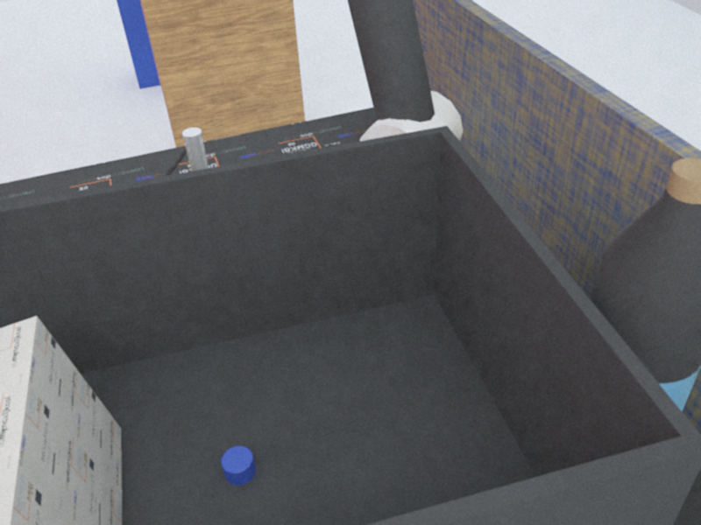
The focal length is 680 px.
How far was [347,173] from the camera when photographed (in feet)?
2.21

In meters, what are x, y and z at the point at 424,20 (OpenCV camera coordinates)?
(0.106, -0.347, 0.973)

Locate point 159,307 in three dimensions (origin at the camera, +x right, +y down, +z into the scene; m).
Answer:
(-0.201, 0.047, 0.712)

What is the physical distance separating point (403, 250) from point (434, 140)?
13.6 cm

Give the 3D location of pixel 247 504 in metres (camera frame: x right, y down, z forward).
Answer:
(-0.092, 0.217, 0.608)

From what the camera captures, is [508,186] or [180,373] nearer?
[180,373]

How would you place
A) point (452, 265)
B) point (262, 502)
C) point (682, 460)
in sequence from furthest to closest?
point (452, 265) > point (262, 502) > point (682, 460)

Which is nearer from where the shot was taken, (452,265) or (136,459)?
(136,459)

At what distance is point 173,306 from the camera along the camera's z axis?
717mm

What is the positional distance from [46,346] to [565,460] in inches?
17.06

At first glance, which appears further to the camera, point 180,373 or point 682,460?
point 180,373

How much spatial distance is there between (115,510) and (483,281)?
387 millimetres

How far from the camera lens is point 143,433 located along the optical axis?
673 mm

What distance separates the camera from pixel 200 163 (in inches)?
27.94

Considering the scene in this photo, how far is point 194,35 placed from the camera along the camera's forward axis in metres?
2.30

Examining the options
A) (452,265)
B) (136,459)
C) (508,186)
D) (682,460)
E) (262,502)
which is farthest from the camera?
(508,186)

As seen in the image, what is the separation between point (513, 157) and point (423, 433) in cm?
36.0

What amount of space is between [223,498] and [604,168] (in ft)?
1.56

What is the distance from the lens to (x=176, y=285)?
2.300 feet

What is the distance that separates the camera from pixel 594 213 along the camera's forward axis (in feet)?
2.27

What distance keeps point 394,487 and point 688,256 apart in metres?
0.32

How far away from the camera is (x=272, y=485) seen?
62.2 centimetres

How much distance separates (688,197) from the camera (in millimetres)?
432
